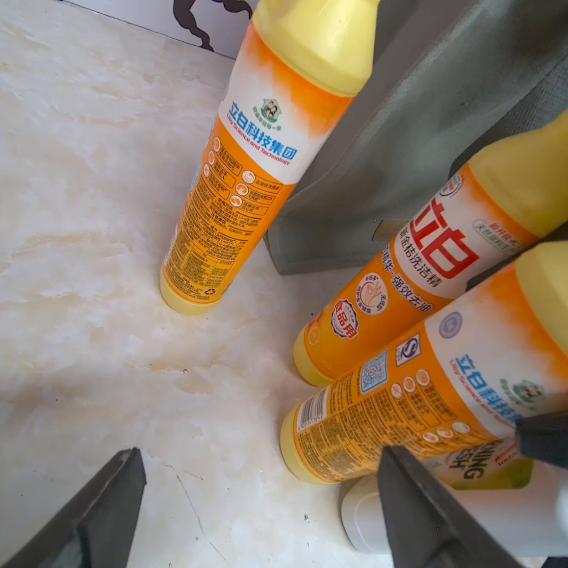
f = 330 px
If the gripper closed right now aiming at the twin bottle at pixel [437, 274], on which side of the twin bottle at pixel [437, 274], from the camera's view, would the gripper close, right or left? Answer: Left.
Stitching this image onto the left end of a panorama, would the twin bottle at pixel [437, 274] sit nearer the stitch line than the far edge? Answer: Yes.
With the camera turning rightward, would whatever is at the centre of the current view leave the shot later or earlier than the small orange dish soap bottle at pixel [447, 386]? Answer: Earlier.
